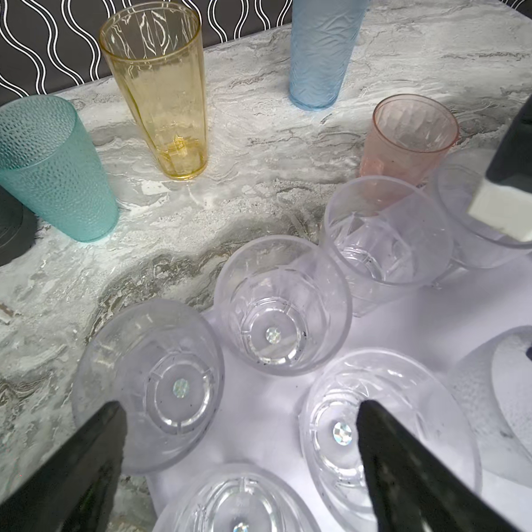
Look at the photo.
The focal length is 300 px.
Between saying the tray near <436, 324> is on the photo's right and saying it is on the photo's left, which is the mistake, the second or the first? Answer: The second
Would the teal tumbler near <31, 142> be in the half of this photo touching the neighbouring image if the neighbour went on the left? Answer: Yes
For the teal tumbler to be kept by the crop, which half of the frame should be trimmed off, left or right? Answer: Right
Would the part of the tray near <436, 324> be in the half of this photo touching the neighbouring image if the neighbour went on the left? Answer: No
